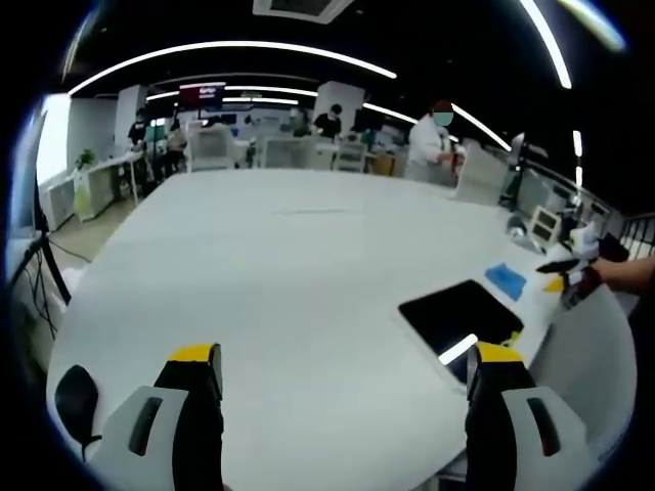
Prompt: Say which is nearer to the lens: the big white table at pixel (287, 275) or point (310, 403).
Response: Pretty sure it's point (310, 403).

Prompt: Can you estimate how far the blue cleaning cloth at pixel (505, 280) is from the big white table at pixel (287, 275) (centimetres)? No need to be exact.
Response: 47cm or so.

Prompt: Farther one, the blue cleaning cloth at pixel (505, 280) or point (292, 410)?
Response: It would be the blue cleaning cloth at pixel (505, 280).

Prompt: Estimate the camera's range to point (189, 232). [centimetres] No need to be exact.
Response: Estimated at 40cm.

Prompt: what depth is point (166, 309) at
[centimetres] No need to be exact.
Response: Somewhere near 22cm.

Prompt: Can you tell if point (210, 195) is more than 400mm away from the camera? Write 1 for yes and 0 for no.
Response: 1

